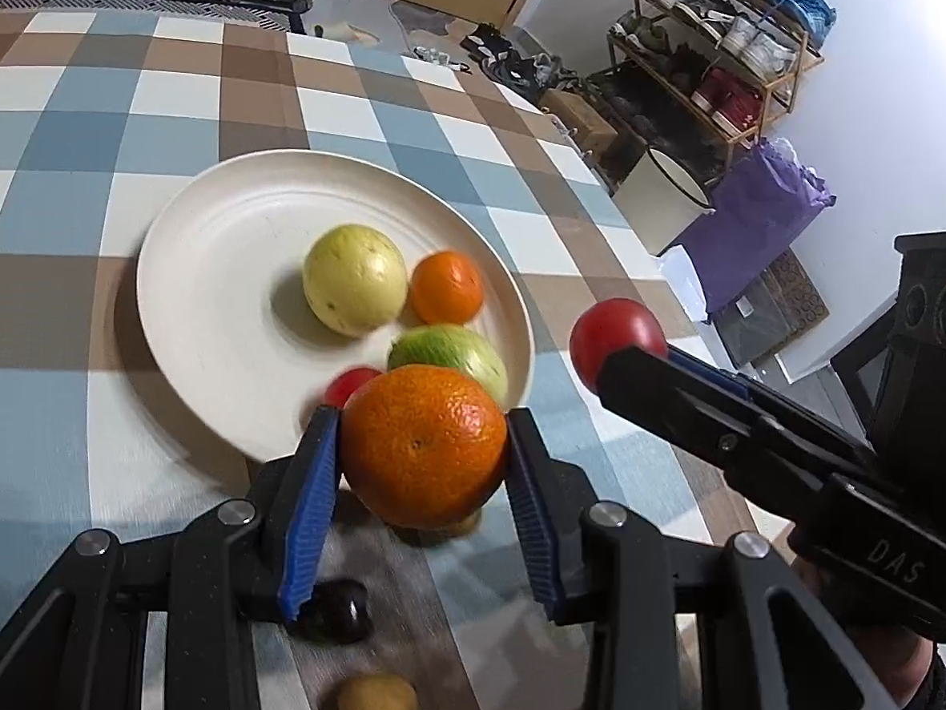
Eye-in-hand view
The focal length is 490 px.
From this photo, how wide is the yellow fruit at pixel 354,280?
Approximately 0.047 m
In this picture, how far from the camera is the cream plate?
Approximately 0.226 m
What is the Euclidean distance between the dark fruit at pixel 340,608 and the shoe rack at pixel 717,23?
Approximately 1.656 m
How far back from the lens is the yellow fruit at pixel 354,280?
Approximately 0.207 m
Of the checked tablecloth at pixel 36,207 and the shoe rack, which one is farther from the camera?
The shoe rack
